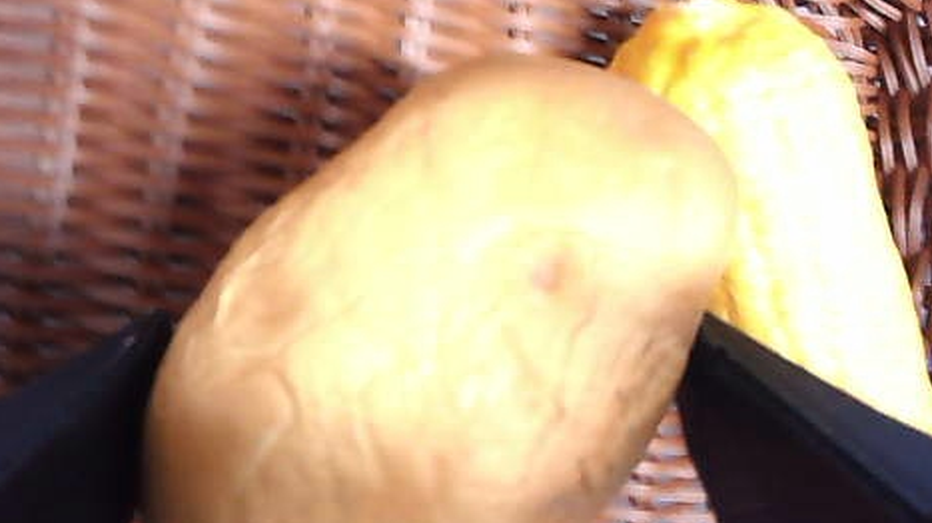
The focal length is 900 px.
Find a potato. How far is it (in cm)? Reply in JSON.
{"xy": [416, 380], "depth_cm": 9.4}
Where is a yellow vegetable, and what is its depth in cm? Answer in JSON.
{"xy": [815, 286], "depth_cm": 16.6}
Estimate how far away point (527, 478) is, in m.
0.096
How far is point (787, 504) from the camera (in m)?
0.101
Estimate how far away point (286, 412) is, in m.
0.095
